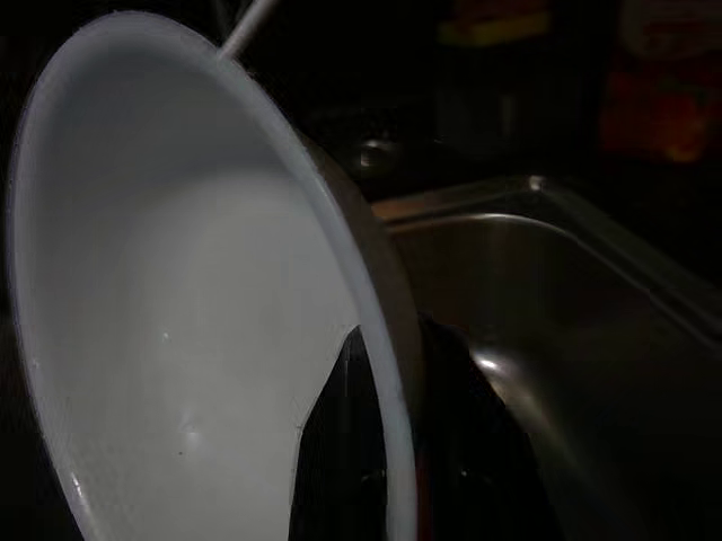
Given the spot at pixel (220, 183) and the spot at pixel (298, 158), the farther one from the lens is the spot at pixel (220, 183).
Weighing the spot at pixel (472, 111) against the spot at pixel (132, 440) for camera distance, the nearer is the spot at pixel (132, 440).
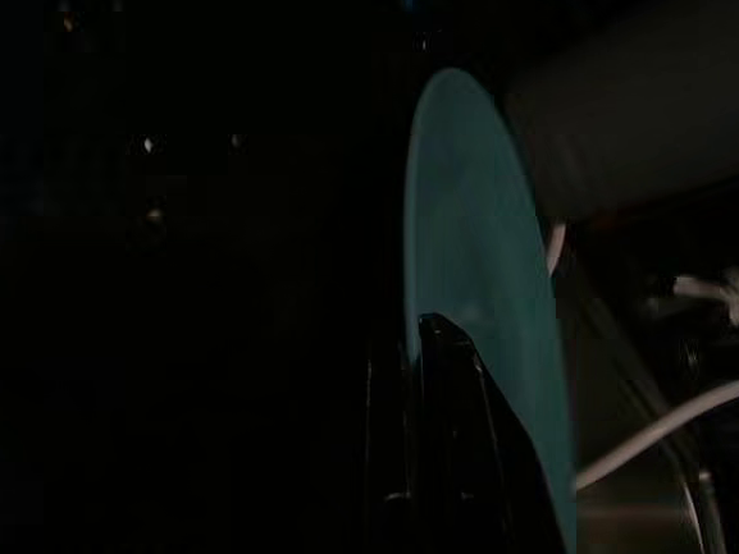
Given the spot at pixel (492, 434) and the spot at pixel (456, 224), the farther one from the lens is the spot at pixel (456, 224).
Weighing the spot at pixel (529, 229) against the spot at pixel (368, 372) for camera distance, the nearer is the spot at pixel (368, 372).
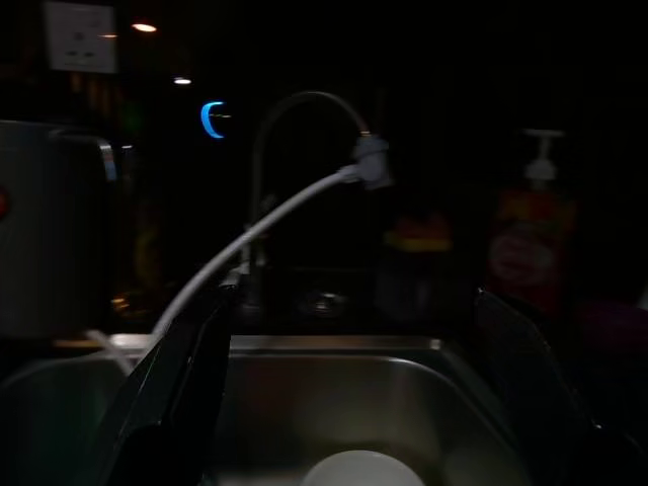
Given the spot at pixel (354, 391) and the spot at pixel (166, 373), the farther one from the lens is the spot at pixel (354, 391).
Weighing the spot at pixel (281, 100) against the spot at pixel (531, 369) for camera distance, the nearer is the spot at pixel (531, 369).
